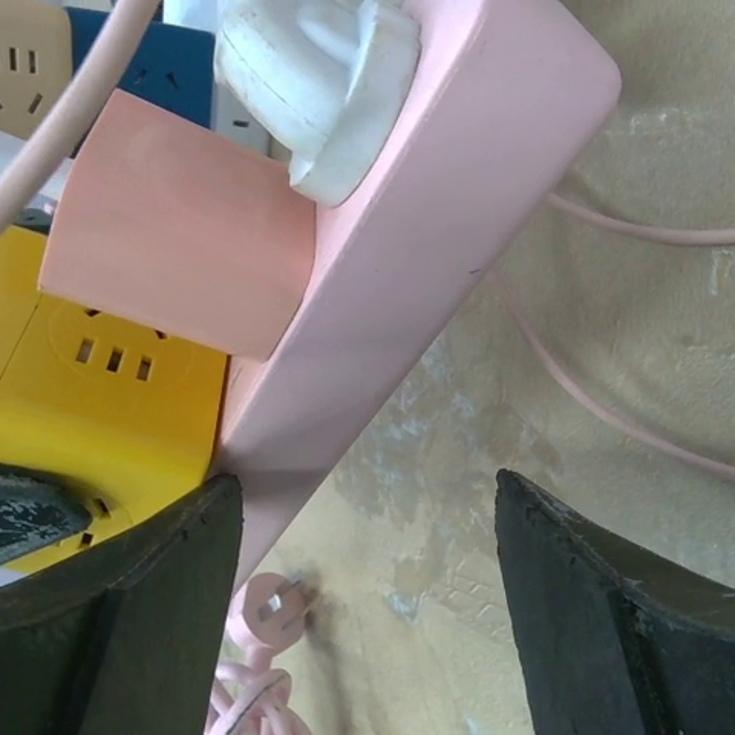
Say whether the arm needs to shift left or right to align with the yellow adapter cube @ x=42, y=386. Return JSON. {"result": "left"}
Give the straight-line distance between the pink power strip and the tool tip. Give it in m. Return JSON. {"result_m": 0.089}
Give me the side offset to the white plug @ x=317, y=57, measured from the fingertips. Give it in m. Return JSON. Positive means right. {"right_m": -0.006}
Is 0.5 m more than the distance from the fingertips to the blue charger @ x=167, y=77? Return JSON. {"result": true}
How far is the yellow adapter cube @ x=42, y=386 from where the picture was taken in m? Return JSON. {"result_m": 0.129}
